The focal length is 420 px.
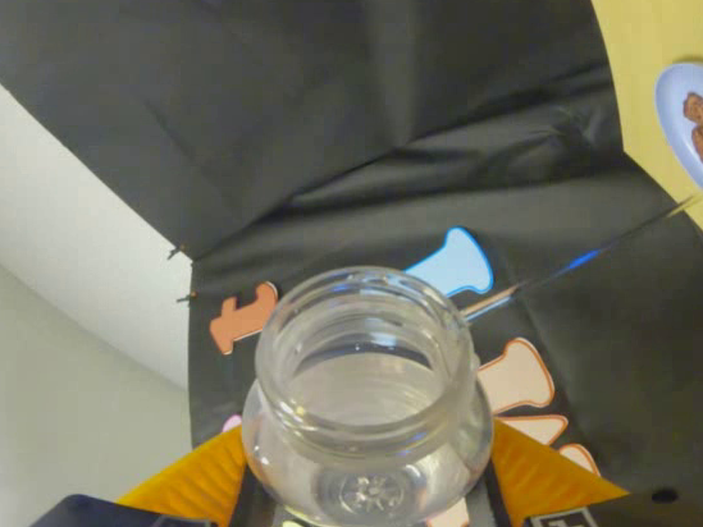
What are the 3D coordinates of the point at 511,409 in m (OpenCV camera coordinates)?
(0.263, 0.284, 0.628)

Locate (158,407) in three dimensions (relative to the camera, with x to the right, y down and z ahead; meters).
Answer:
(-1.179, 1.000, 2.221)

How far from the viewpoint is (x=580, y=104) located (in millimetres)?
793

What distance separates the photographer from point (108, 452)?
5.777 ft

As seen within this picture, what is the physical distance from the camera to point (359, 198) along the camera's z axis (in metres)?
1.150

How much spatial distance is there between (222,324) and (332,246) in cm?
47.4

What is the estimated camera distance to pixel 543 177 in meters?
0.809

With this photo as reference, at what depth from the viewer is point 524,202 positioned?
81.0 centimetres

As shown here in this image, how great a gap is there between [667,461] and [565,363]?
268mm

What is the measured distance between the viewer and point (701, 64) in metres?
0.249

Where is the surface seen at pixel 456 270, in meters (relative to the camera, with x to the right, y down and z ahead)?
(0.217, 0.017, 0.851)

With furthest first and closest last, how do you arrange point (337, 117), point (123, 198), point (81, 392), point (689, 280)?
point (81, 392), point (123, 198), point (337, 117), point (689, 280)

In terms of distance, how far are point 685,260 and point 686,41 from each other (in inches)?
17.75

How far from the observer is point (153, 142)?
983mm

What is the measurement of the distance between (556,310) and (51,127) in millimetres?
1256

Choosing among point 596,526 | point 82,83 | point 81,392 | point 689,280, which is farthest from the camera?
point 81,392

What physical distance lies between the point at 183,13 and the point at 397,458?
2.974 ft

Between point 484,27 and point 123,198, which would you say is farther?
point 123,198

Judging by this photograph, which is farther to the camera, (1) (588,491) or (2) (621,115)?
(2) (621,115)

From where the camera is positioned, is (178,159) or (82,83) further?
(178,159)

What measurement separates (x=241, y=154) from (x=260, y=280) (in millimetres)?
450

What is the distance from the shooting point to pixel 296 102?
37.25 inches

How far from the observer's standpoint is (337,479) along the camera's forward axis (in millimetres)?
99
